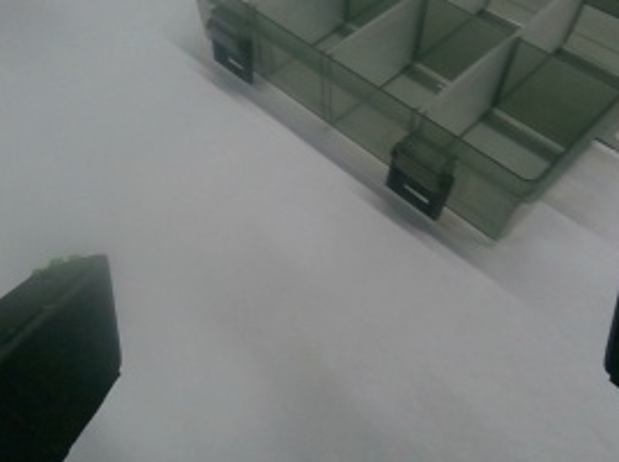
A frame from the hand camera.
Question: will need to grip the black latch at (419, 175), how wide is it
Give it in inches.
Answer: 1.0 in

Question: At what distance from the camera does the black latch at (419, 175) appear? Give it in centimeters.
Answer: 19.1 cm

